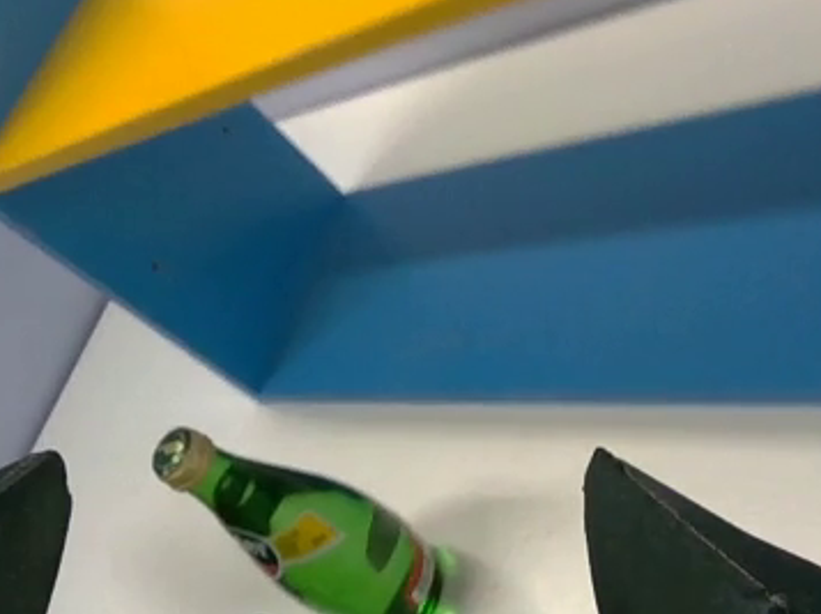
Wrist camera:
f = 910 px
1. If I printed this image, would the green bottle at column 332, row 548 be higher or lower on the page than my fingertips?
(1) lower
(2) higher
1
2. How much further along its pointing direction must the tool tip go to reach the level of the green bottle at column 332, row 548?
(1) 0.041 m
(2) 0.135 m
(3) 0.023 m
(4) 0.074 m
2
